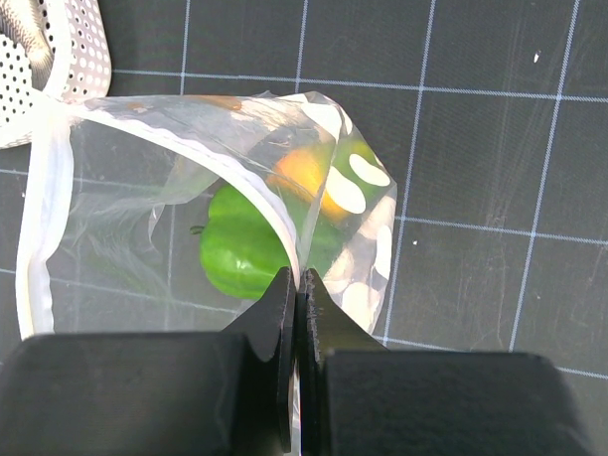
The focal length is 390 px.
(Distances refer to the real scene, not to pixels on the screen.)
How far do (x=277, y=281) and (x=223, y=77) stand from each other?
0.280 meters

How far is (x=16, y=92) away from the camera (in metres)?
0.387

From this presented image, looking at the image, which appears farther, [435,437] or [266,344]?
[266,344]

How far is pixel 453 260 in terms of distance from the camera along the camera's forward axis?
327mm

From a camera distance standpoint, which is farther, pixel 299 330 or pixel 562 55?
pixel 562 55

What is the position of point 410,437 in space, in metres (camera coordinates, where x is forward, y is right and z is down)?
(0.029, 0.008, 0.016)

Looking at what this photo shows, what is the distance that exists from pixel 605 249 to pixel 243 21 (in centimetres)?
35.5

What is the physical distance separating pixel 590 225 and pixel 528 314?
8.6 cm

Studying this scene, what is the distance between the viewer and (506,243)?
12.51 inches

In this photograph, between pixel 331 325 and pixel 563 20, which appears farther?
pixel 563 20

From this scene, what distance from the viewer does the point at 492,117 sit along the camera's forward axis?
31.0cm

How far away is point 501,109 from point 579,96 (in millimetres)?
57

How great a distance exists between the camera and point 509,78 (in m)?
0.304

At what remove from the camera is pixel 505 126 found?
30.9cm

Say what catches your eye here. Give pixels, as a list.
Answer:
- zipper [30,220]

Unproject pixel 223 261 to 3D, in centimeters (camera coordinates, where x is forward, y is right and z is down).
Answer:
(21.8, -4.5, 1.9)

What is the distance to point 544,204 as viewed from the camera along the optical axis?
309 millimetres

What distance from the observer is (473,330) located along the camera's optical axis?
330mm
